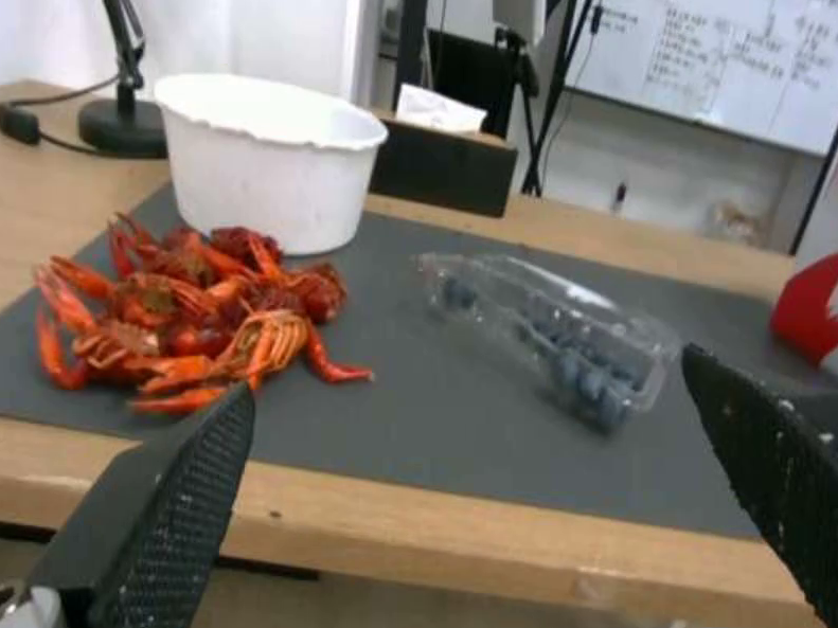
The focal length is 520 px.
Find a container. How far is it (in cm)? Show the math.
Position in the image: (269, 157)
Edges: (166, 138), (365, 188)
Size in pixels = √((365 - 166)² + (188 - 138)²) = 205 px
Actual size ≈ 18.7 cm
Distance from the camera = focal length · actual size / size in pixels = 520 · 18.7 / 205 = 47.4 cm
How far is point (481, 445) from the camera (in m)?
0.34
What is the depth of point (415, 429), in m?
0.34
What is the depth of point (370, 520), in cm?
27.7
